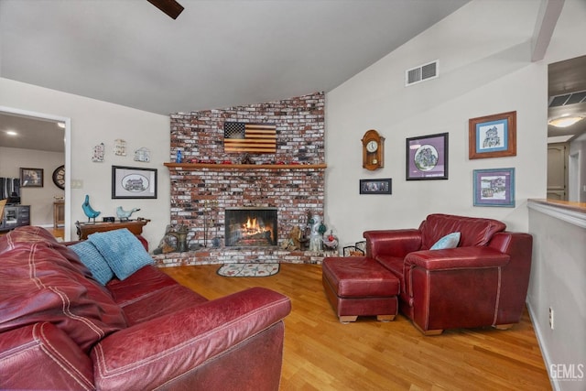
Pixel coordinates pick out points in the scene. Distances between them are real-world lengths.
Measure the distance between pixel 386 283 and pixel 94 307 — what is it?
1919mm

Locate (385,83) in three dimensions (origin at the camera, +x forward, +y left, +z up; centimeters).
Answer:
(329, -134, 163)

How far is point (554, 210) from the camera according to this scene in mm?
1428

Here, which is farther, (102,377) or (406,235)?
(406,235)

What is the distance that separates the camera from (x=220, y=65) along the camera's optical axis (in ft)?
9.38

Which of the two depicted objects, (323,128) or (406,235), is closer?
(406,235)

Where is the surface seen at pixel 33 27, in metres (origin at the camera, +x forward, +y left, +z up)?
(2.03, 2.33, 1.51)

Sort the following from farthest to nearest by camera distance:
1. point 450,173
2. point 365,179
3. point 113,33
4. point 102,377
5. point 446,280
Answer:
point 365,179 > point 450,173 > point 113,33 > point 446,280 > point 102,377

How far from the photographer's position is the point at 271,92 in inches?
145

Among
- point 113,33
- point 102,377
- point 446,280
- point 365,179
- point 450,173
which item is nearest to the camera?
point 102,377

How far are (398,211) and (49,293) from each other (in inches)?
131

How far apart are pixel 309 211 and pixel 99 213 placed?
3.08 metres

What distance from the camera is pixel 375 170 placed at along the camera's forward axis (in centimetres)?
337

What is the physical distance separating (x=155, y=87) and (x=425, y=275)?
3.83 m

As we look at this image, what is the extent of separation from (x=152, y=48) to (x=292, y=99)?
2144 mm

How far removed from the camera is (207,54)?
2.65 metres

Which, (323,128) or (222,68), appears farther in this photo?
(323,128)

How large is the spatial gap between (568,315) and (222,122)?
4.31 m

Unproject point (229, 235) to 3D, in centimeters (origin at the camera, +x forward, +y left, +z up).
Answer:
(395, 111, -70)

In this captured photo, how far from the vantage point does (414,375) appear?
140 cm

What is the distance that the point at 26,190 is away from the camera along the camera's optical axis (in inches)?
251

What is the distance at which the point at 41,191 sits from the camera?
6.61m

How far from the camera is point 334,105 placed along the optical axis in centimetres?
383
